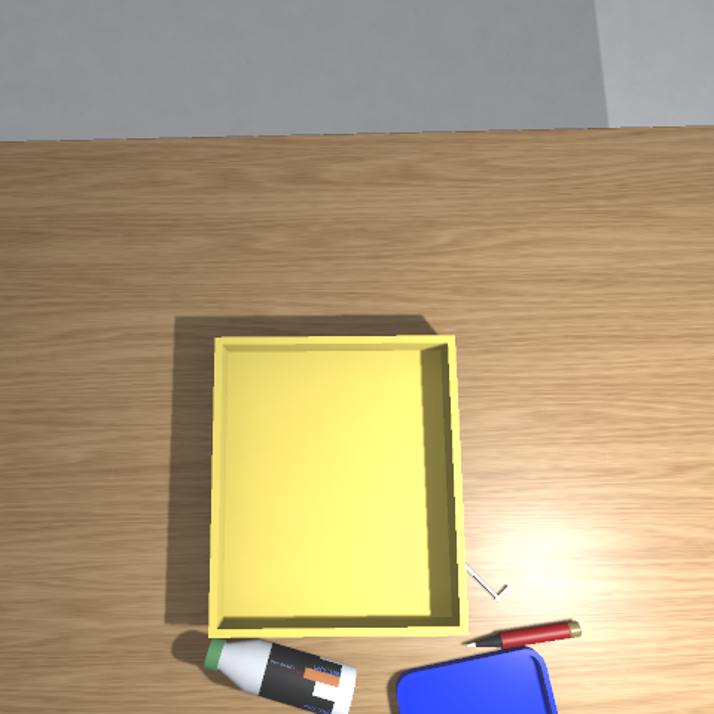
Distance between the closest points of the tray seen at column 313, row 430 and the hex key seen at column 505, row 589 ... 6 mm
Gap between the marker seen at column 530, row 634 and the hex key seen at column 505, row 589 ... 29 mm
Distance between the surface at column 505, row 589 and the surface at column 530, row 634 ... 48 mm
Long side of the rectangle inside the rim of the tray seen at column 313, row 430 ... 281 mm
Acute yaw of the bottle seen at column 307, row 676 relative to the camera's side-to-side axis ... 15°
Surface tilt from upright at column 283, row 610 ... 88°
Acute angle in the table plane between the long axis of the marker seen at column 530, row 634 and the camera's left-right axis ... 9°
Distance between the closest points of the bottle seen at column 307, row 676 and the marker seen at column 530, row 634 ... 116 mm
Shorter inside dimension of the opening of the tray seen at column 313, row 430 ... 237 mm
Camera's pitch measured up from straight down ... 11°
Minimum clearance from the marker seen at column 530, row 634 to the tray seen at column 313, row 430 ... 20 mm
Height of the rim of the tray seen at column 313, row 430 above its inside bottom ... 42 mm
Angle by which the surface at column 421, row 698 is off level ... 0°
